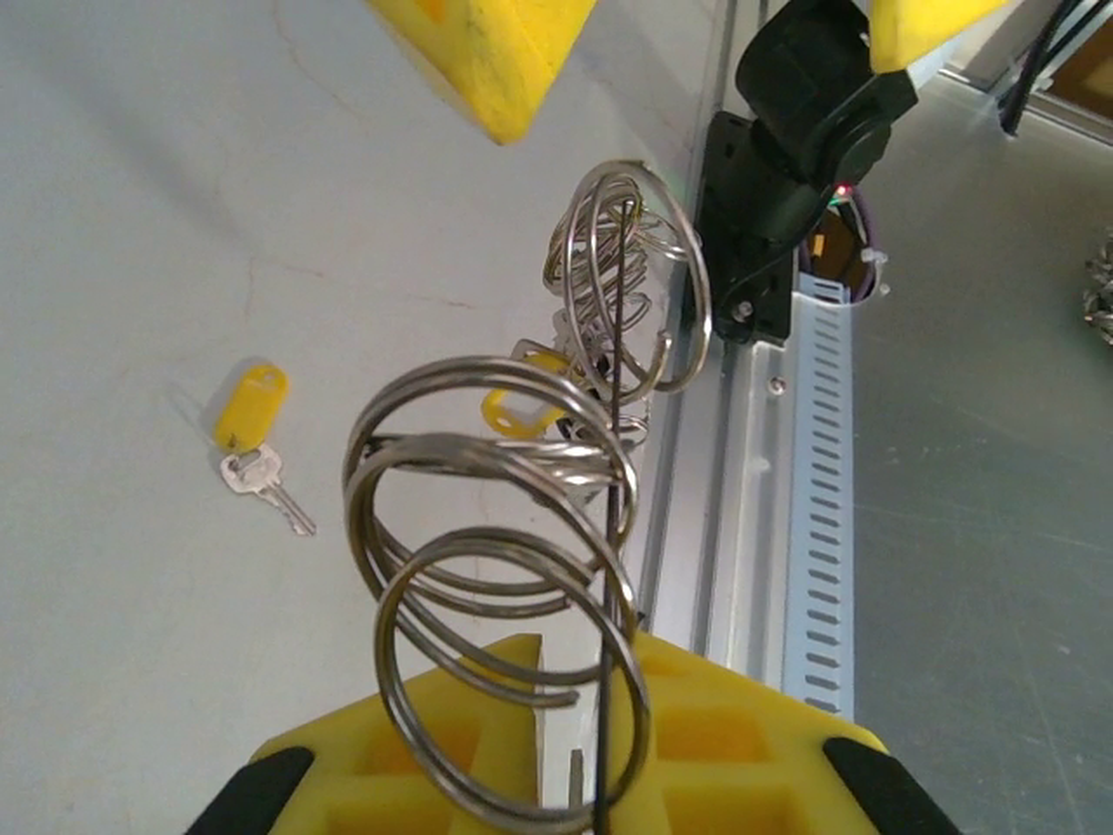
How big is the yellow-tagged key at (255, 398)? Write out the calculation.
True span: about 4.7 cm
Endpoints: (230, 452), (272, 366)
Apparent span = sqrt((272 - 230)^2 + (452 - 366)^2) = 96 px
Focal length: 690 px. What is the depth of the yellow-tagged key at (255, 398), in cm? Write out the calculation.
Distance = focal length * true span / apparent span = 690 * 4.7 / 96 = 33.8 cm
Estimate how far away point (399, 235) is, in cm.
39.4
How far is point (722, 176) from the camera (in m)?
0.434
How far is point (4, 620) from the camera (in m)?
0.261
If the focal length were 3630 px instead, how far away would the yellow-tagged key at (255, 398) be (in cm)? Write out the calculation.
Distance = focal length * true span / apparent span = 3630 * 4.7 / 96 = 177.7 cm
